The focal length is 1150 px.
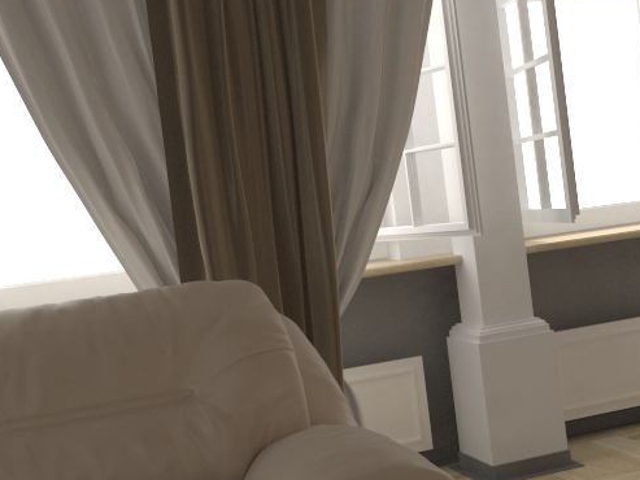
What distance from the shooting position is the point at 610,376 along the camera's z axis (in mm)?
4507

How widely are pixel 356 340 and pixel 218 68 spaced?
4.49ft

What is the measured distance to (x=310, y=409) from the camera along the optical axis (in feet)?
9.10

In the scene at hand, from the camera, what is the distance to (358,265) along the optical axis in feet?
11.7

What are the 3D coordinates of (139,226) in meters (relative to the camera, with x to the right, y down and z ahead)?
(-0.52, -0.04, 3.41)

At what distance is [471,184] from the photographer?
387 cm

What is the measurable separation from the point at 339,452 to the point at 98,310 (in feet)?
2.45

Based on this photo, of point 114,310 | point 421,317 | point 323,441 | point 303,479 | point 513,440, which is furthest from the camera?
point 421,317

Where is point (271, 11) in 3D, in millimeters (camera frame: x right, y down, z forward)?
(-142, -682, 3432)

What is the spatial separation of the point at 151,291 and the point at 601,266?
2353 mm

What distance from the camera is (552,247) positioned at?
4290 mm

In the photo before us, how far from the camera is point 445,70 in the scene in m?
3.88

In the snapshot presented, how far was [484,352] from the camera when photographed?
13.2ft

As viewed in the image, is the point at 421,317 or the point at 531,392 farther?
the point at 421,317

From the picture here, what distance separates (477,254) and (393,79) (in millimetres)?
782

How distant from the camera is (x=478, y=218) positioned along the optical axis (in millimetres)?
3872

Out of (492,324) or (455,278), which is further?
(455,278)

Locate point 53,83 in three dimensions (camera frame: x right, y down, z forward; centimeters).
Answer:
(-76, -45, 338)

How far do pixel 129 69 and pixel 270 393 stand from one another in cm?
119

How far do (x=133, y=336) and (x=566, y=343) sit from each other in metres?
2.25

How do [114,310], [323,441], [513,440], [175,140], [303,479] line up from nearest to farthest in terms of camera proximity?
1. [303,479]
2. [323,441]
3. [114,310]
4. [175,140]
5. [513,440]

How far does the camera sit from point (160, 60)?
3350 mm

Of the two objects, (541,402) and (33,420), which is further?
(541,402)
